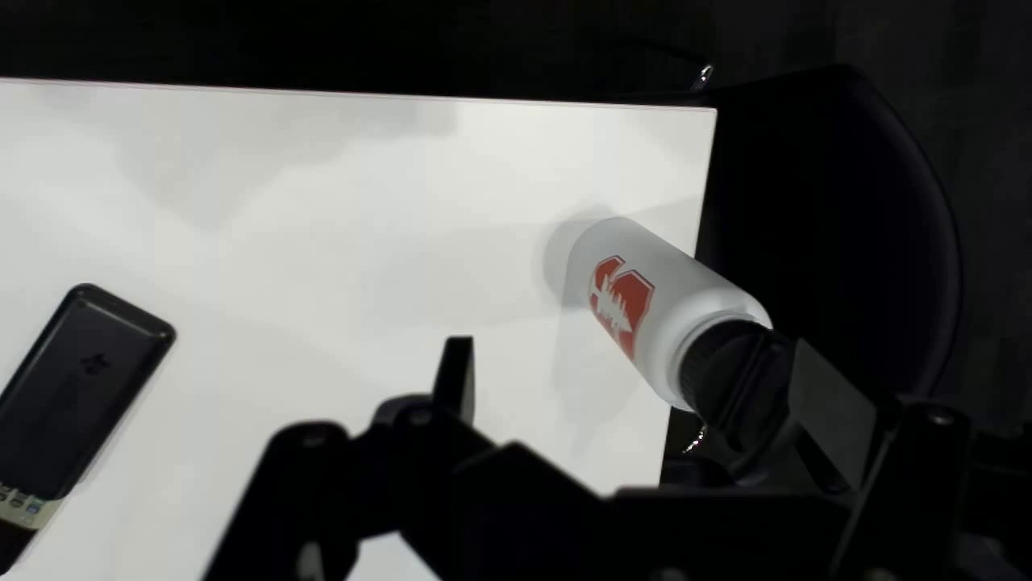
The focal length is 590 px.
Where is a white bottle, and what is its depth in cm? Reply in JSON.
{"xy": [657, 297], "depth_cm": 40.2}
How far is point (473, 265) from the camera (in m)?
0.56
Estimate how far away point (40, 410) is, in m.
0.50
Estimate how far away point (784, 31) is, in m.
1.35
